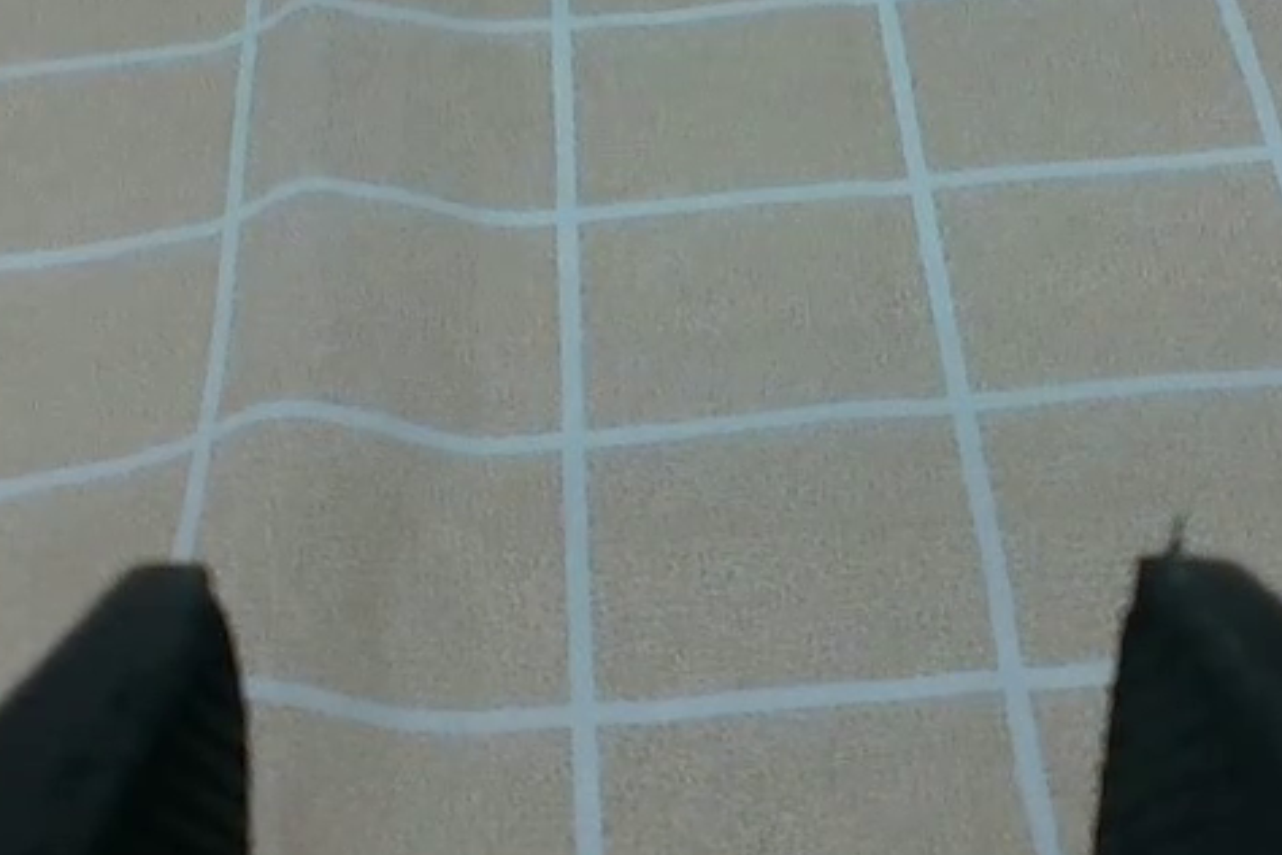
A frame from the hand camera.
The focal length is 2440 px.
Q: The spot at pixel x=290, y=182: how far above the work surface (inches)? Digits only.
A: 0.0
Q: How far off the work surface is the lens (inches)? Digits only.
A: 9.1
